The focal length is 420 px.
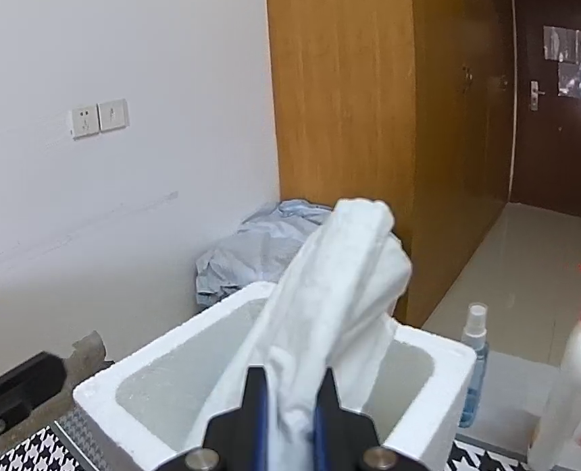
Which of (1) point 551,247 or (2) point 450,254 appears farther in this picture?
(1) point 551,247

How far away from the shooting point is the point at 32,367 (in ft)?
0.418

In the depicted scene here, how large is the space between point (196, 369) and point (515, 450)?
304 mm

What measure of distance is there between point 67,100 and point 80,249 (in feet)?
1.372

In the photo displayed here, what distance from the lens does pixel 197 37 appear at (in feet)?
4.058

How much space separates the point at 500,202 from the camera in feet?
10.108

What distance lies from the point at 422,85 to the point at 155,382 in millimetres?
1321

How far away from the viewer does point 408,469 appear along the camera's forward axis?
0.071 meters

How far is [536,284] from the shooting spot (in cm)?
204.6

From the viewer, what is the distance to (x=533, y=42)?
9.236 ft

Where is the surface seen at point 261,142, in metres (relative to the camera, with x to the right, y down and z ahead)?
(-0.114, -0.363, 1.588)

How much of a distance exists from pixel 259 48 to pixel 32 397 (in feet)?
5.091

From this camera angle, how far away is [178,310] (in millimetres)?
1401

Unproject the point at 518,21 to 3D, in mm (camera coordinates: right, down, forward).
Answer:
(1940, -1892, 2823)

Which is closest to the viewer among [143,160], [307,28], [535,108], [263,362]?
[263,362]

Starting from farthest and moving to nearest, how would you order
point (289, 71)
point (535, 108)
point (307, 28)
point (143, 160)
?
1. point (535, 108)
2. point (289, 71)
3. point (307, 28)
4. point (143, 160)

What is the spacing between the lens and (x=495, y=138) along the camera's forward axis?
2534mm

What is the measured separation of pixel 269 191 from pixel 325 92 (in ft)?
1.540

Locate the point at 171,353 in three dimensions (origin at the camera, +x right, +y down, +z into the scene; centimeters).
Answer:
(-7.5, 7.3, 24.6)

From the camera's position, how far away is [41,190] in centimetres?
94.1

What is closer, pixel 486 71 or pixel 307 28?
pixel 307 28

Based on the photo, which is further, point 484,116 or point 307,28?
point 484,116

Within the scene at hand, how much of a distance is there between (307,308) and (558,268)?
2.662 meters
